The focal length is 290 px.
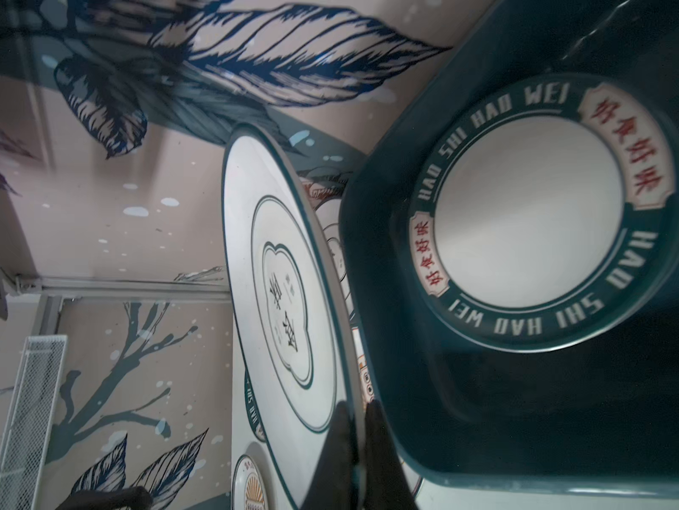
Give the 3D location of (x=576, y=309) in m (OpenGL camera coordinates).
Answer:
(0.140, -0.030, -0.160)

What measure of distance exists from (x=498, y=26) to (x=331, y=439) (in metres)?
0.255

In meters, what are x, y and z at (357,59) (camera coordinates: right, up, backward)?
(0.016, 0.163, -0.253)

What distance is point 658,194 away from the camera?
137 mm

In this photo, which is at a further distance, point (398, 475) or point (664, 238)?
point (664, 238)

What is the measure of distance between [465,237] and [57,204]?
1.740 ft

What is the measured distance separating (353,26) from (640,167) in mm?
215

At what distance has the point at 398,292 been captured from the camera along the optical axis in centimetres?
28.8

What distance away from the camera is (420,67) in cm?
26.0

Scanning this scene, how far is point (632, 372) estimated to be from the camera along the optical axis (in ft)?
0.519

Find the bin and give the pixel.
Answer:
[525, 419]

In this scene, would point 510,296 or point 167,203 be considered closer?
point 510,296

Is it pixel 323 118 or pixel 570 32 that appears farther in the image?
pixel 323 118

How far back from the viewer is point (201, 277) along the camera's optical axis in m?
0.752

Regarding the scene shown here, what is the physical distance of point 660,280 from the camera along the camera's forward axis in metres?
0.135

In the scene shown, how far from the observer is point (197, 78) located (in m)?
0.263

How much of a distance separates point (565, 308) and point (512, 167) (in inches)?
3.79

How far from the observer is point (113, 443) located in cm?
64.6
